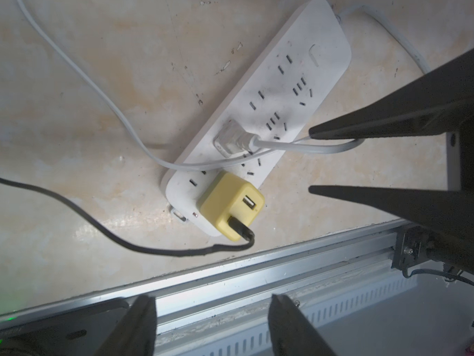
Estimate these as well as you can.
### Which has the lower depth value, the yellow adapter or the white power strip located at 278,94?
Looks like the yellow adapter.

### width of the yellow adapter? A rough figure will do.
Probably around 5cm.

